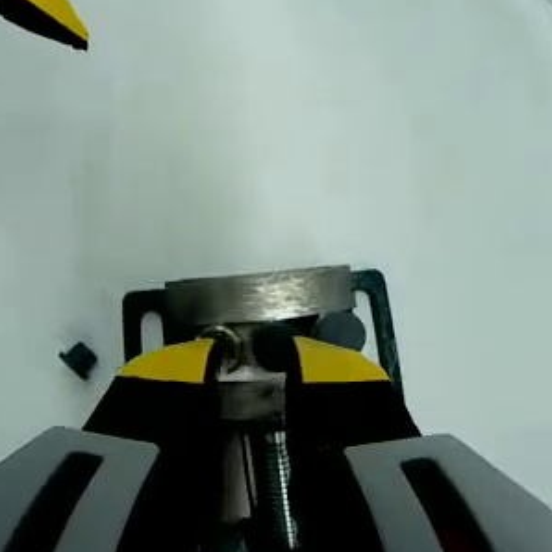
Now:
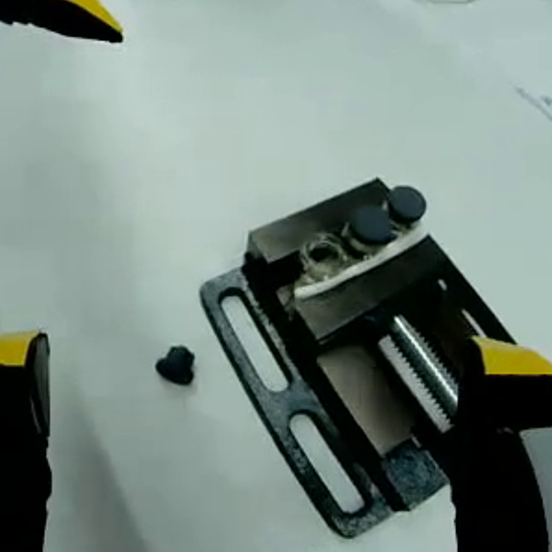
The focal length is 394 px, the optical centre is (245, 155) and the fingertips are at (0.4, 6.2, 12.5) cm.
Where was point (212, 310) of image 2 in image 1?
[129, 321]
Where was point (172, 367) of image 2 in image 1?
[73, 361]
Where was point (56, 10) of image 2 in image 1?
[9, 1]
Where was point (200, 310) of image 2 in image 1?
[120, 315]
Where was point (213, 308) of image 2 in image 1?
[131, 320]
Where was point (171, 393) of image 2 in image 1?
[67, 381]
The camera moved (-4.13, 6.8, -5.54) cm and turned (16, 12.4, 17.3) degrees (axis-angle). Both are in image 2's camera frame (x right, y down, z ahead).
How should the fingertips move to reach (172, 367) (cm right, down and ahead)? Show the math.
Match in image 1: (73, 361)
Lens distortion: too large to triangulate
Depth ≈ 16.1 cm
Right of the camera ≈ -3.4 cm
Down from the camera ≈ 9.8 cm
From the fingertips = (right, down, depth) − fingertips = (-3.4, 9.8, 16.1) − (0.4, 6.2, 12.5) = (-3.8, 3.6, 3.6) cm
Is that point where the fingertips would close? no
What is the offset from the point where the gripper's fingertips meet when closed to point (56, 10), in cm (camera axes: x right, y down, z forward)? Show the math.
Match in image 1: (9, 1)
Lens distortion: too large to triangulate
Depth ≈ 16.8 cm
Right of the camera ≈ -9.3 cm
Down from the camera ≈ -7.1 cm
From the fingertips = (right, down, depth) − fingertips = (-9.3, -7.1, 16.8) − (0.4, 6.2, 12.5) = (-9.7, -13.3, 4.3) cm
Is that point where the fingertips would close? no
